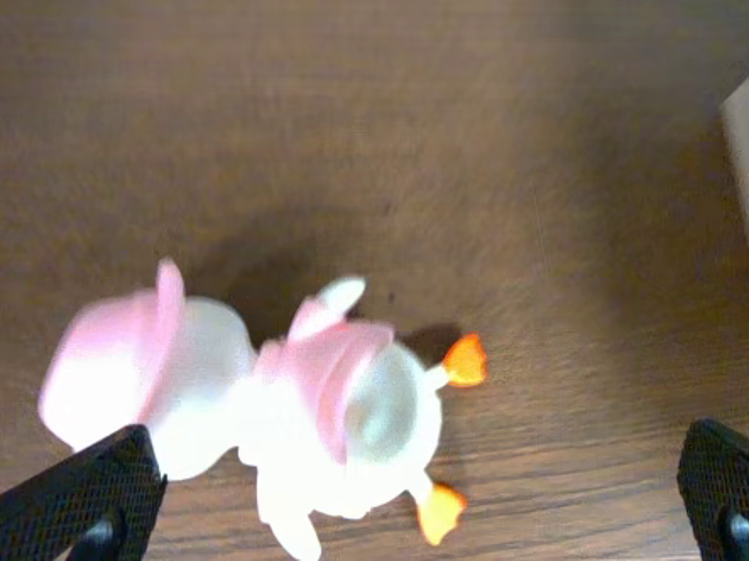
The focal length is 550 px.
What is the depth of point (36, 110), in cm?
21.5
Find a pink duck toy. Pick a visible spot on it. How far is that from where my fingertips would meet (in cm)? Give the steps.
Where the fingertips would meet: pixel (421, 453), depth ≈ 9.5 cm
Pink duck toy: pixel (320, 403), depth ≈ 14.4 cm
Ahead = object depth − fingertip depth = 14.4 − 9.5 = 4.9 cm
Right of the fingertips ≈ -2.7 cm
Down from the fingertips ≈ 0.4 cm
Distance = √(ahead² + right² + down²) = √(4.9² + (-2.7)² + 0.4²) = 5.6 cm
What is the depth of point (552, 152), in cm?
21.6
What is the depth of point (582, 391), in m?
0.190
